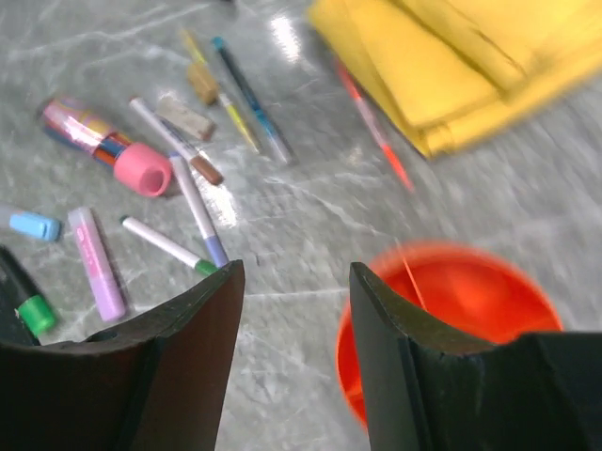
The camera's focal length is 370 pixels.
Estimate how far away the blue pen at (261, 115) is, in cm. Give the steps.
True span ≈ 14.1 cm
Opposite edges: (214, 37), (289, 162)
Apparent span = √((289 − 214)² + (162 − 37)²) = 146 px
Distance = focal length × true span / apparent span = 370 × 14.1 / 146 = 35.7 cm
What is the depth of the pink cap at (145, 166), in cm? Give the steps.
True span ≈ 4.1 cm
Opposite edges: (131, 189), (156, 151)
Apparent span = √((156 − 131)² + (189 − 151)²) = 45 px
Distance = focal length × true span / apparent span = 370 × 4.1 / 45 = 33.7 cm
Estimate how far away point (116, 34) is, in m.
0.38
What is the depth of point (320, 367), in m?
0.35
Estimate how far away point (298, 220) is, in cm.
35.1
